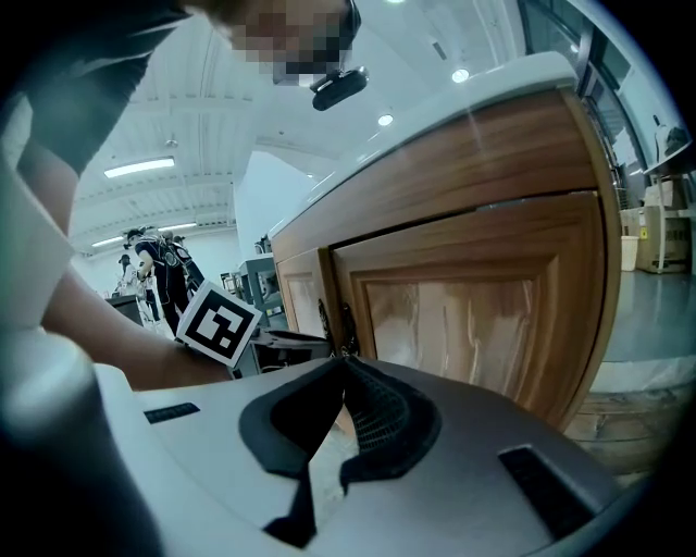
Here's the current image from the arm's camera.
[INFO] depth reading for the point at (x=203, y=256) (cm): 387.6
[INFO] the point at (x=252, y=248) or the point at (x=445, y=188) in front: point at (x=445, y=188)
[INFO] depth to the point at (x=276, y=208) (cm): 341.4
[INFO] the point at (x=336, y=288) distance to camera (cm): 24.2
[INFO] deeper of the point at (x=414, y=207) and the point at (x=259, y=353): point at (x=259, y=353)
